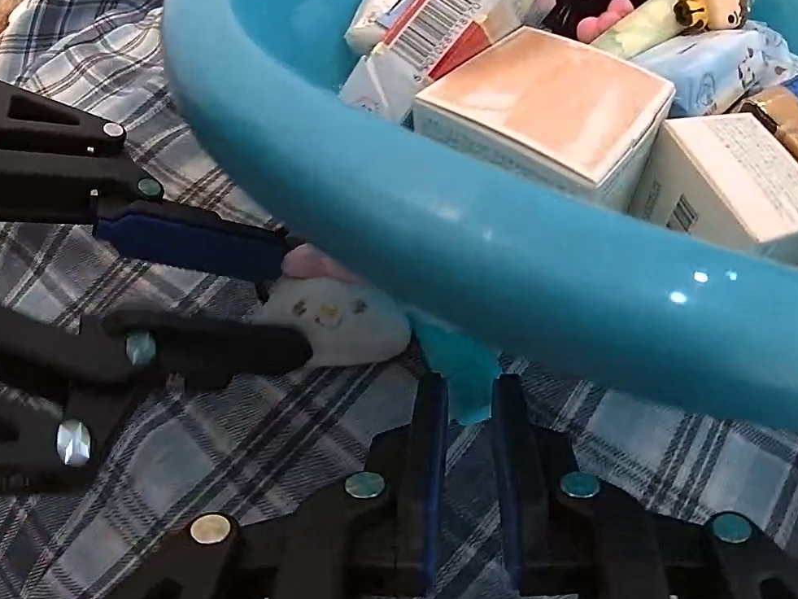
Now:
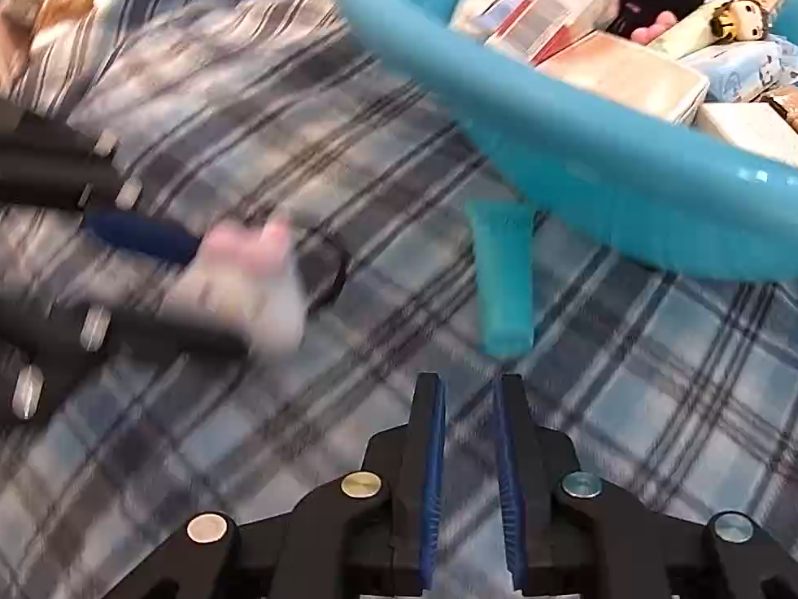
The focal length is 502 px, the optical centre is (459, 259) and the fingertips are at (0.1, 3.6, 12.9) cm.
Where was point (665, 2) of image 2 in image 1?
out of view
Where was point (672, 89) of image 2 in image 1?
[622, 104]
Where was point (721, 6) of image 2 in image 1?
out of view
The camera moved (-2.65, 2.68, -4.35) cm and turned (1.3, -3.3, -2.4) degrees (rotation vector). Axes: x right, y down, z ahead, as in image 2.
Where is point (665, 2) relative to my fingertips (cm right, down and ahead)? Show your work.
Match in image 1: out of view, so can't triangulate
Depth by eye ≈ 24.3 cm
Right of the camera ≈ 11.8 cm
Down from the camera ≈ -14.7 cm
Offset = (right, down, depth) - fingertips = (11.8, -14.7, 24.3) - (0.1, 3.6, 12.9) = (11.7, -18.3, 11.4) cm
If I closed now, would that point be between the fingertips? no
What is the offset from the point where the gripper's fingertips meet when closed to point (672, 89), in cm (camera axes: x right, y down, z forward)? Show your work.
Match in image 1: (622, 104)
Lens distortion: too large to triangulate
Depth by eye ≈ 17.3 cm
Right of the camera ≈ 8.2 cm
Down from the camera ≈ -6.6 cm
Offset = (right, down, depth) - fingertips = (8.2, -6.6, 17.3) - (0.1, 3.6, 12.9) = (8.1, -10.2, 4.4) cm
If I closed now, would that point be between the fingertips? no
